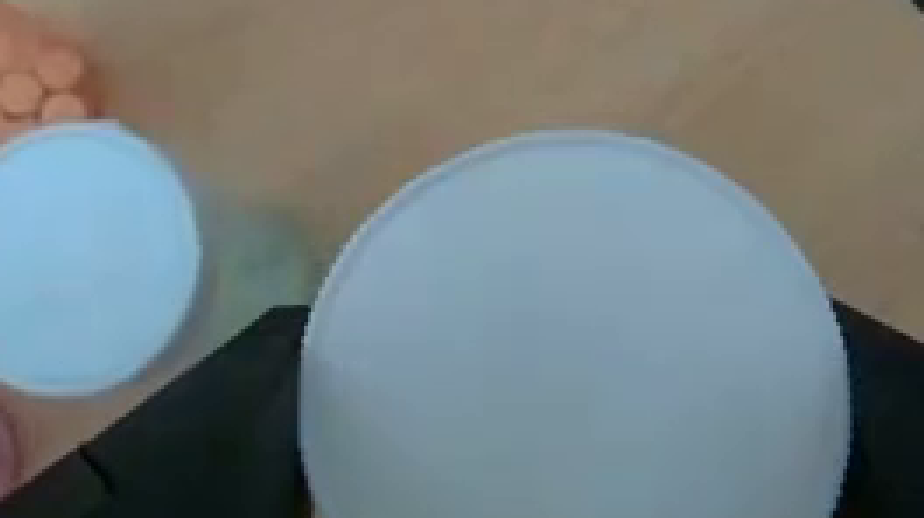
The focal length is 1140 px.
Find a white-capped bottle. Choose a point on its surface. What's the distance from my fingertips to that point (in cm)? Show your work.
Where the fingertips would meet: pixel (543, 359), depth ≈ 11.0 cm
White-capped bottle: pixel (575, 407), depth ≈ 8.7 cm
Forward = object depth − fingertip depth = 8.7 − 11.0 = -2.3 cm
Right of the fingertips ≈ 0.0 cm
Down from the fingertips ≈ 0.0 cm
Distance = √(forward² + right² + down²) = √((-2.3)² + 0.0² + 0.0²) = 2.3 cm
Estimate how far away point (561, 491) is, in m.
0.086
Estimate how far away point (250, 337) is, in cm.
9.7
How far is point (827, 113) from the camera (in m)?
0.161
